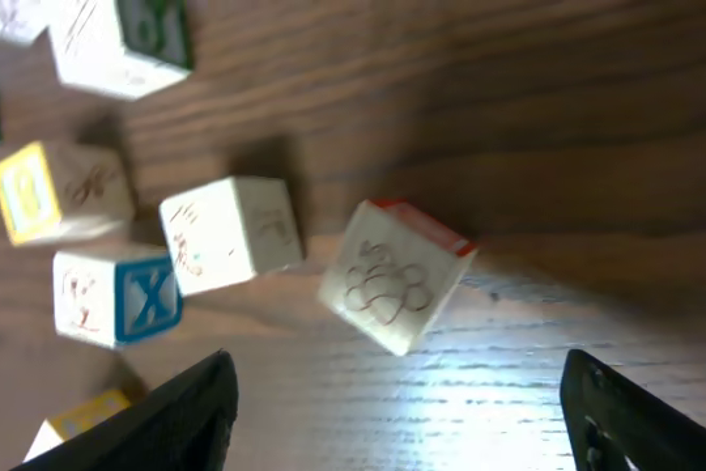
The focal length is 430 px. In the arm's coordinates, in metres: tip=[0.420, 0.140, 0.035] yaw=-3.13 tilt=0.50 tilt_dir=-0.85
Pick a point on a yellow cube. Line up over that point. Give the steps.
Yellow cube: pixel (54, 192)
Spot straight below the gripper: (438, 335)
Offset right in the image ≈ -0.131 m
Offset up in the image ≈ 0.046 m
Image right, in the arm's axes = (cos(yaw), sin(yaw)) = (cos(-3.13), sin(-3.13)) = (-1.000, -0.012)
Image up, in the arm's axes = (-sin(yaw), cos(yaw)) = (0.012, -1.000)
Move = offset right × image right + offset up × image up = -0.131 × (-1.000, -0.012) + 0.046 × (0.012, -1.000) = (0.132, -0.044) m
Goal = tip + move = (0.420, 0.140) + (0.132, -0.044) = (0.552, 0.096) m
Length of the move = √(0.132² + (-0.044)²) = 0.139 m
Already lined up (within 0.02 m)? 0.139 ≥ 0.02, so no
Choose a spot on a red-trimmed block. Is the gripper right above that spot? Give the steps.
Red-trimmed block: pixel (396, 274)
Spot straight below the gripper: (438, 335)
Offset right in the image ≈ -0.004 m
Offset up in the image ≈ 0.023 m
Image right, in the arm's axes = (cos(yaw), sin(yaw)) = (cos(-3.13), sin(-3.13)) = (-1.000, -0.012)
Image up, in the arm's axes = (-sin(yaw), cos(yaw)) = (0.012, -1.000)
Move = offset right × image right + offset up × image up = -0.004 × (-1.000, -0.012) + 0.023 × (0.012, -1.000) = (0.004, -0.023) m
Goal = tip + move = (0.420, 0.140) + (0.004, -0.023) = (0.424, 0.117) m
Length of the move = √(0.004² + (-0.023)²) = 0.023 m
Lined up (within 0.02 m)? 0.023 ≥ 0.02, so no
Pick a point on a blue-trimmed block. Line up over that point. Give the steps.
Blue-trimmed block: pixel (115, 295)
Spot straight below the gripper: (438, 335)
Offset right in the image ≈ -0.105 m
Offset up in the image ≈ 0.010 m
Image right, in the arm's axes = (cos(yaw), sin(yaw)) = (cos(-3.13), sin(-3.13)) = (-1.000, -0.012)
Image up, in the arm's axes = (-sin(yaw), cos(yaw)) = (0.012, -1.000)
Move = offset right × image right + offset up × image up = -0.105 × (-1.000, -0.012) + 0.010 × (0.012, -1.000) = (0.105, -0.009) m
Goal = tip + move = (0.420, 0.140) + (0.105, -0.009) = (0.525, 0.131) m
Length of the move = √(0.105² + (-0.009)²) = 0.105 m
Already lined up (within 0.02 m)? 0.105 ≥ 0.02, so no
